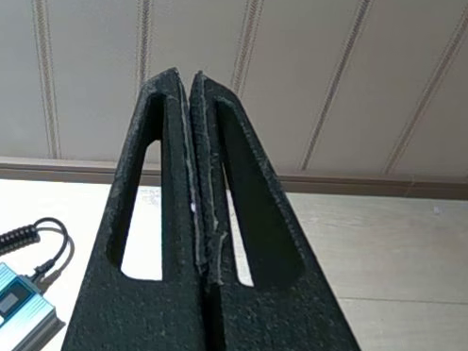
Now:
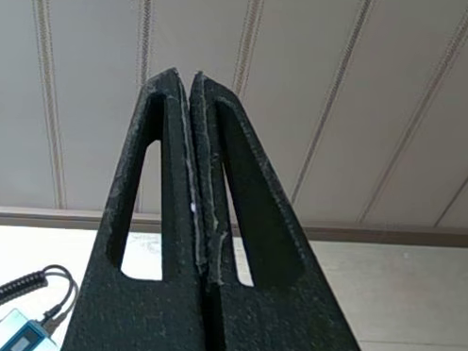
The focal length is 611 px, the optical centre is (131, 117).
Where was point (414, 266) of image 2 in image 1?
[446, 221]
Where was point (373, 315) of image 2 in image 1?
[403, 273]
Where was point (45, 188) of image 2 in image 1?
[38, 136]
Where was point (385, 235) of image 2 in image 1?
[414, 187]
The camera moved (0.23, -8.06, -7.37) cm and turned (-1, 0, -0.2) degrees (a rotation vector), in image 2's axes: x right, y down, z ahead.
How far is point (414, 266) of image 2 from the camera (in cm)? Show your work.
Match in image 1: (446, 221)
Lens distortion: small
Corrected for the turn = (446, 221) rotated by (1, 0, 0.2) degrees = (445, 211)
Parallax in y = 211 - 266 = -55 px
Pixels from centre = 211 - 117 = 94 px
Depth = (focal length * move down - pixels from centre * move ahead) / parallax = (611 * (-8.06) - 94 * (-7.37)) / (-55) = (-4924.66 - (-692.78)) / (-55) = -4231.88 / (-55) = 76.9 cm
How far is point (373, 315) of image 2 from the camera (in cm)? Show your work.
Match in image 1: (403, 273)
Lens distortion: small
Corrected for the turn = (403, 273) rotated by (1, 0, 0.2) degrees = (401, 263)
Parallax in y = 263 - 315 = -52 px
Pixels from centre = 263 - 117 = 146 px
Depth = (focal length * move down - pixels from centre * move ahead) / parallax = (611 * (-8.06) - 146 * (-7.37)) / (-52) = (-4924.66 - (-1076.02)) / (-52) = -3848.64 / (-52) = 74.0 cm
